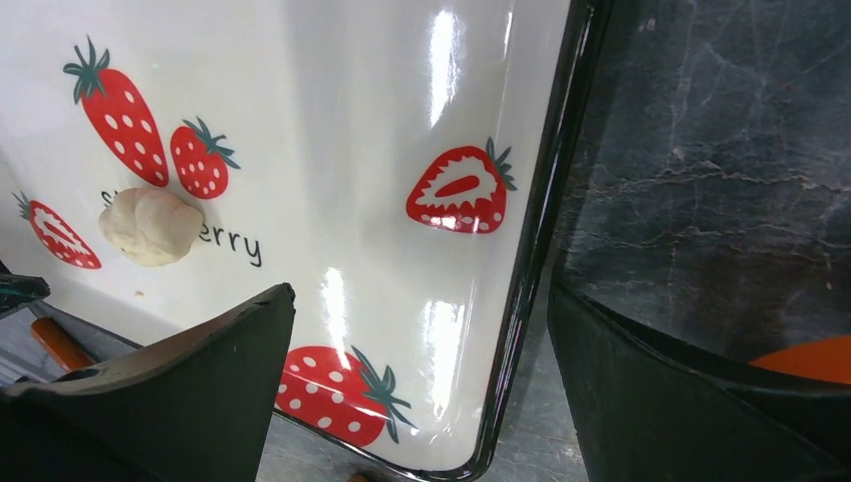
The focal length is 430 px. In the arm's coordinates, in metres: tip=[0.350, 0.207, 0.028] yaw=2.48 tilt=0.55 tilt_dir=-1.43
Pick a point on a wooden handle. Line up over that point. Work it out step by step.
Wooden handle: pixel (51, 336)
Spot straight below the gripper: (437, 269)
Gap right in the image ≈ -0.346 m
Gap up in the image ≈ -0.156 m
Image right, in the arm's axes = (cos(yaw), sin(yaw)) = (cos(2.48), sin(2.48)) = (-0.789, 0.614)
Image up, in the arm's axes = (-sin(yaw), cos(yaw)) = (-0.614, -0.789)
Move = gap right × image right + gap up × image up = -0.346 × (-0.789, 0.614) + (-0.156) × (-0.614, -0.789) = (0.369, -0.089) m
Goal = tip + move = (0.350, 0.207) + (0.369, -0.089) = (0.719, 0.118) m
Length of the move = √(0.369² + (-0.089)²) = 0.380 m
Lined up to begin with (within 0.02 m)? 0.380 ≥ 0.02, so no
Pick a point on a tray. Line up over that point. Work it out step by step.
Tray: pixel (335, 121)
Spot straight below the gripper: (437, 269)
Gap right in the image ≈ -0.037 m
Gap up in the image ≈ 0.052 m
Image right, in the arm's axes = (cos(yaw), sin(yaw)) = (cos(2.48), sin(2.48)) = (-0.789, 0.614)
Image up, in the arm's axes = (-sin(yaw), cos(yaw)) = (-0.614, -0.789)
Move = gap right × image right + gap up × image up = -0.037 × (-0.789, 0.614) + 0.052 × (-0.614, -0.789) = (-0.003, -0.064) m
Goal = tip + move = (0.350, 0.207) + (-0.003, -0.064) = (0.347, 0.143) m
Length of the move = √((-0.003)² + (-0.064)²) = 0.064 m
Lined up to begin with (within 0.02 m)? 0.064 ≥ 0.02, so no
